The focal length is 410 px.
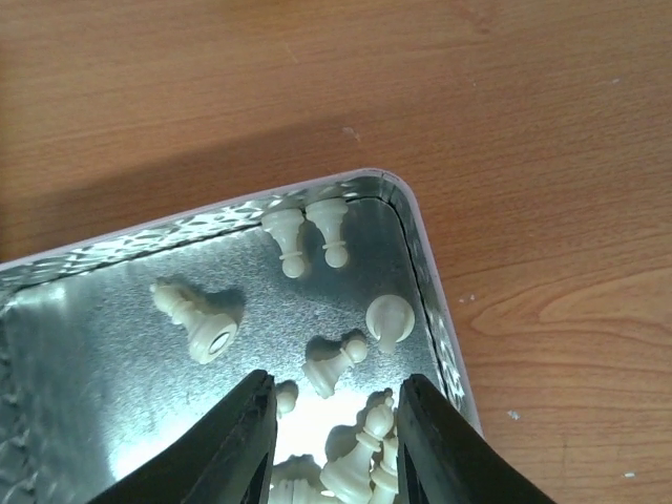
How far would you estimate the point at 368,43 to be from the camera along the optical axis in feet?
0.556

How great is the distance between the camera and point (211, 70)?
0.173 metres

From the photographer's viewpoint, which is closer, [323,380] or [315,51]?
[323,380]

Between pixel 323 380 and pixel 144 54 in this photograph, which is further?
pixel 144 54

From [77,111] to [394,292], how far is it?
155 mm

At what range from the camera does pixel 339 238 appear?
152 mm

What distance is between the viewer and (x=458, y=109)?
166 mm

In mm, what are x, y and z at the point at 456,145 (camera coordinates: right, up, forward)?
(49, 42, 165)

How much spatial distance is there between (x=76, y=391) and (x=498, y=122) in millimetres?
203

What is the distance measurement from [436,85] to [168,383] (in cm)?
16.2

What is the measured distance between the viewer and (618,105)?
0.162m

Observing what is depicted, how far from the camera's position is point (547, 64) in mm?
165

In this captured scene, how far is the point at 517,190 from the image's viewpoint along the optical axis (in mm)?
163

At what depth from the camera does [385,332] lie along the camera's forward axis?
0.492 feet

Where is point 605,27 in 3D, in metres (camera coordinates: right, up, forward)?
(0.109, 0.090, 0.164)

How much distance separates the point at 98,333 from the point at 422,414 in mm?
147

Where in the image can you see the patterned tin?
(362, 268)
